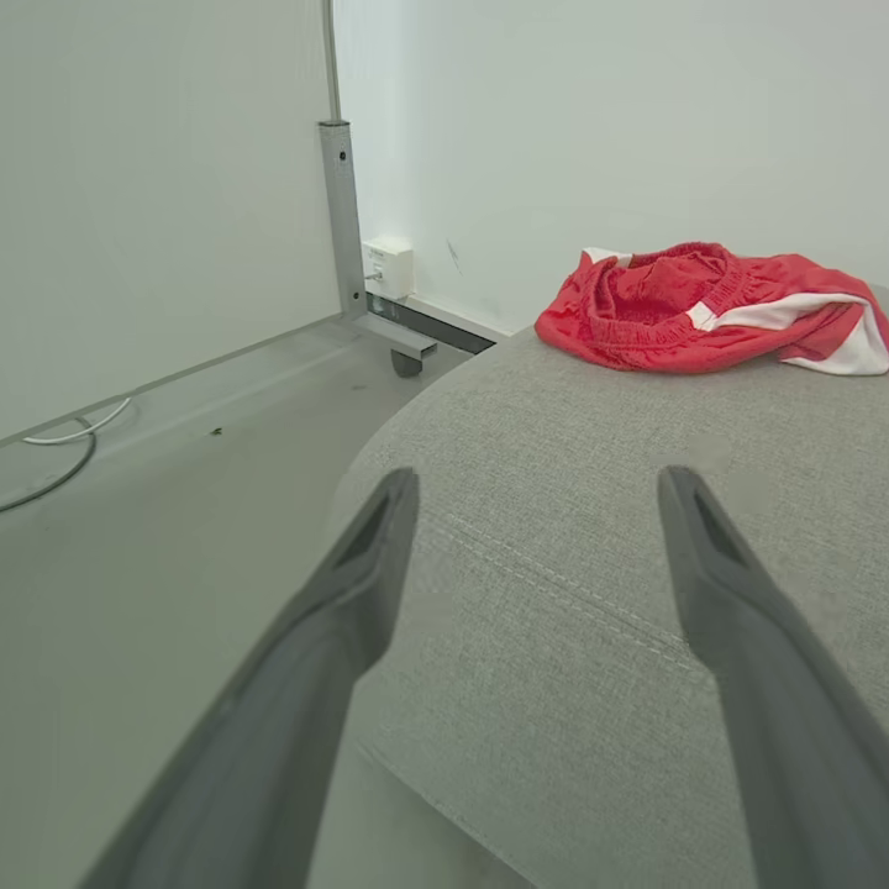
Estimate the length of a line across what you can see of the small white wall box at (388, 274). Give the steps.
Real span ≈ 10.8 cm
Opposite edges: (387, 236), (390, 298)
Apparent span = √((390 − 387)² + (298 − 236)²) = 62 px
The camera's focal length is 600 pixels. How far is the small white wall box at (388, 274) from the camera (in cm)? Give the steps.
Distance = focal length × real span ÷ apparent span = 600 × 10.8 ÷ 62 = 104.5 cm
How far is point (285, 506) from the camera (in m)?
0.711
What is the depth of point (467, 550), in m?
0.293
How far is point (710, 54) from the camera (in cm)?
68.9
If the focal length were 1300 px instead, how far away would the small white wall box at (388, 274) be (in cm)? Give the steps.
Distance = focal length × real span ÷ apparent span = 1300 × 10.8 ÷ 62 = 226.5 cm
